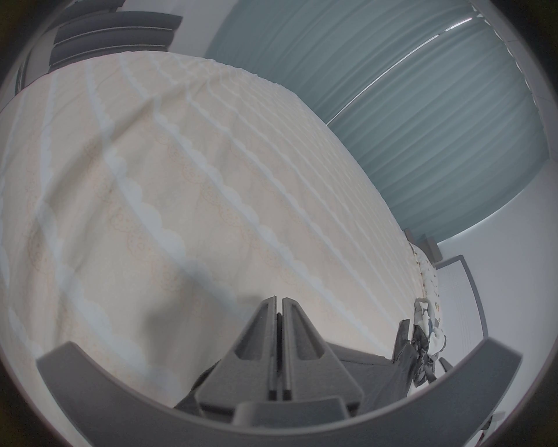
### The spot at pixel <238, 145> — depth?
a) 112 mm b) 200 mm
b)

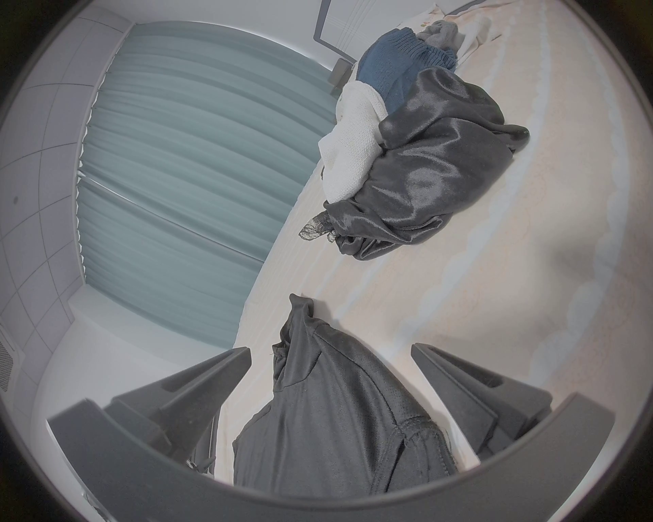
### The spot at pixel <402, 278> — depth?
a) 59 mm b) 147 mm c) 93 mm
b)

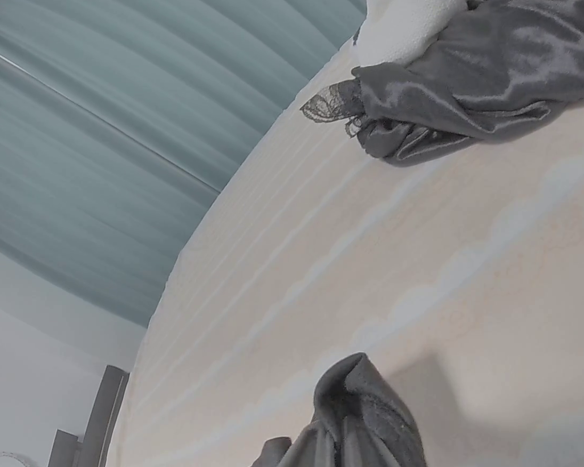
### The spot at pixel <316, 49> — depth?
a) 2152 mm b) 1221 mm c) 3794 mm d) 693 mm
b)

